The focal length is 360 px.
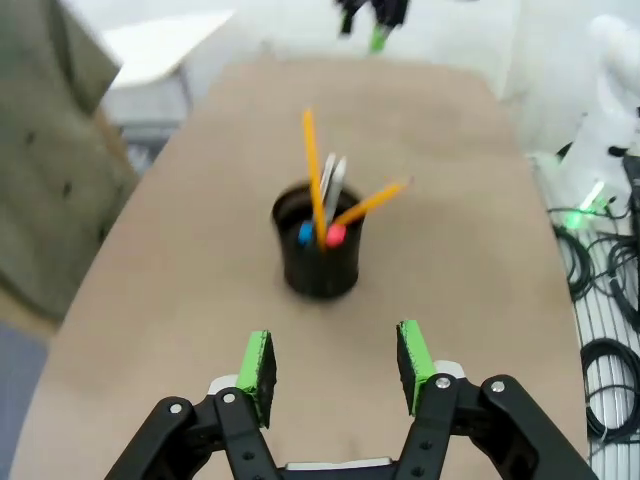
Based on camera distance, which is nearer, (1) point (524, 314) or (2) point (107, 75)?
(1) point (524, 314)

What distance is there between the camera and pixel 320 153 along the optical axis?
1.700ft

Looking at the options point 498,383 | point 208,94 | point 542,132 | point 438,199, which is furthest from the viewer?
point 542,132

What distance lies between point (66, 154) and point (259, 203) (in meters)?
0.320

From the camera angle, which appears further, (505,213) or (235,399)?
(505,213)

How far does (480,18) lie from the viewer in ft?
4.136

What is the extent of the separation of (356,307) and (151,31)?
1.265 m

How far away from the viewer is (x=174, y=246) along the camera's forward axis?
417mm

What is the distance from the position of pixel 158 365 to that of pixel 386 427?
0.227m

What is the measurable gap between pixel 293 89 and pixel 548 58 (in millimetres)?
1388

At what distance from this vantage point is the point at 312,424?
0.293 metres

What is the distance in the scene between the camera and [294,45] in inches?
63.71

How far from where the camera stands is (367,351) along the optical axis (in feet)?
1.098

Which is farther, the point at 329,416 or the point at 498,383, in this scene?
the point at 329,416

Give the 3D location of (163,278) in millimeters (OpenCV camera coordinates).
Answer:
(-179, 39, 389)

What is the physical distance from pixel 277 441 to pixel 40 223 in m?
0.455

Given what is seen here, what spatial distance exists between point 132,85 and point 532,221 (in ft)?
3.020

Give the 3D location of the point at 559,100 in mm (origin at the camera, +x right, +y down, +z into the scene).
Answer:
(1187, -715, 1413)

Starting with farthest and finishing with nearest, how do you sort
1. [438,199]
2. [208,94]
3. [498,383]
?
[208,94] → [438,199] → [498,383]

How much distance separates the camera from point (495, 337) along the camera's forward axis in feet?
1.104

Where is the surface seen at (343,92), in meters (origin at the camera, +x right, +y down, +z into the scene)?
(0.045, -0.285, 0.637)

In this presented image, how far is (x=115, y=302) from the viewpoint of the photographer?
0.369 metres

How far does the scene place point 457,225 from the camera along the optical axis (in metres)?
0.428
